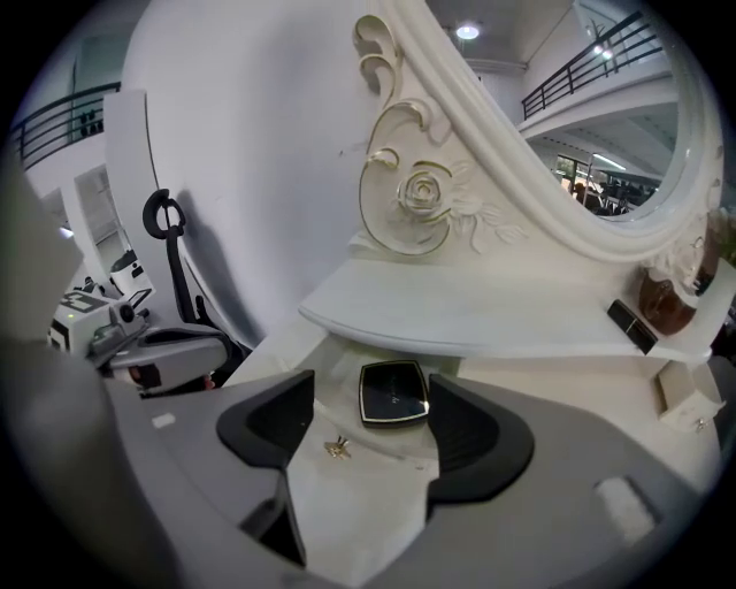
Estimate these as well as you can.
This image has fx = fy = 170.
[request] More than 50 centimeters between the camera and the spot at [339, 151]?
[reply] No
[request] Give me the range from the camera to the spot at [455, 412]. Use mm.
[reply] 62 millimeters
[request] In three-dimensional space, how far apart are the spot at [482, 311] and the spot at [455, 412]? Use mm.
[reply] 123 millimeters
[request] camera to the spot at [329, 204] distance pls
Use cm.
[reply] 27.0 centimeters
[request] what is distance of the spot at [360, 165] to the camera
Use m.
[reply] 0.217 meters
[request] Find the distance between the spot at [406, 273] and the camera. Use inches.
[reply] 8.9 inches
